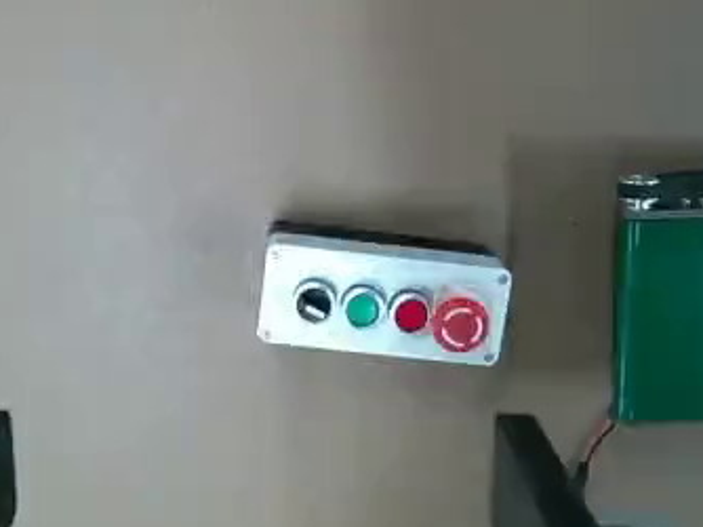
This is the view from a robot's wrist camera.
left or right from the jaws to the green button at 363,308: right
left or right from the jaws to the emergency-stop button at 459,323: right
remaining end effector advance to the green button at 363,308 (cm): 39.0
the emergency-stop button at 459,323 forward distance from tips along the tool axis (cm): 38.4
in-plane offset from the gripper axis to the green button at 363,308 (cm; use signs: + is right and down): [4.3, 9.9]
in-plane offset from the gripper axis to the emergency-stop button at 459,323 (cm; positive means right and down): [10.7, 10.7]
